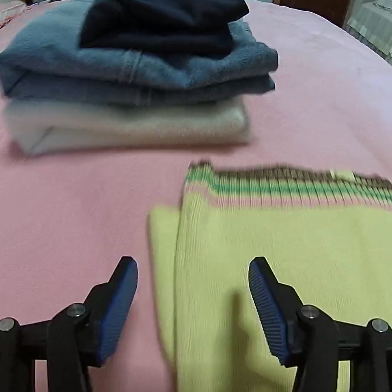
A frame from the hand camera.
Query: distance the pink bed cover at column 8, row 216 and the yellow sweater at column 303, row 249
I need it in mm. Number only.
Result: 249
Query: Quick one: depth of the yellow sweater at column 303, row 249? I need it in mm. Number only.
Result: 171
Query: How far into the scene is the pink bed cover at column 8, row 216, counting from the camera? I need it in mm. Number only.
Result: 177
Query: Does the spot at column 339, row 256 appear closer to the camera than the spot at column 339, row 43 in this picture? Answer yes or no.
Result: yes
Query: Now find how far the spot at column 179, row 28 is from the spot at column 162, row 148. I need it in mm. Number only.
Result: 117
